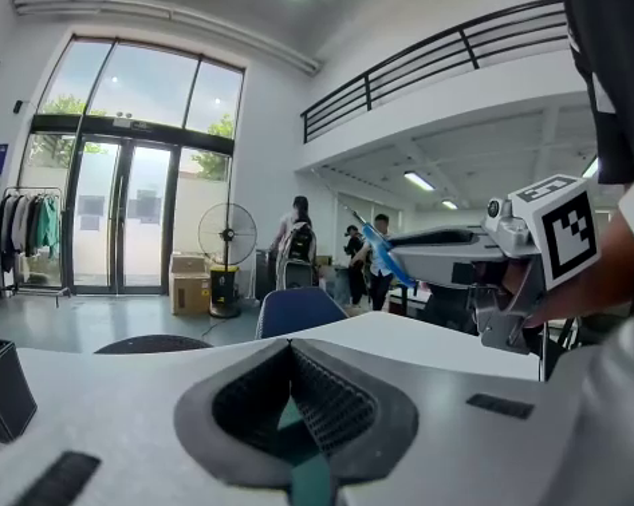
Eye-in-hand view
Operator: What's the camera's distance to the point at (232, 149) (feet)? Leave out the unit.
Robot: 10.6
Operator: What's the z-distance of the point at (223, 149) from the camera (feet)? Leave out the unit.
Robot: 10.3
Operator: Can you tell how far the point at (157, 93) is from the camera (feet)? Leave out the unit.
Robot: 7.3
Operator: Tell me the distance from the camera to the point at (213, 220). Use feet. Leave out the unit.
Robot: 10.0
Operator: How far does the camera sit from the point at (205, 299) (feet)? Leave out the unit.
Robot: 8.0
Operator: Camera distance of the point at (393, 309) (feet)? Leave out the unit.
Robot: 7.9
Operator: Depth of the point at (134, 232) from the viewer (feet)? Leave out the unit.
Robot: 7.8
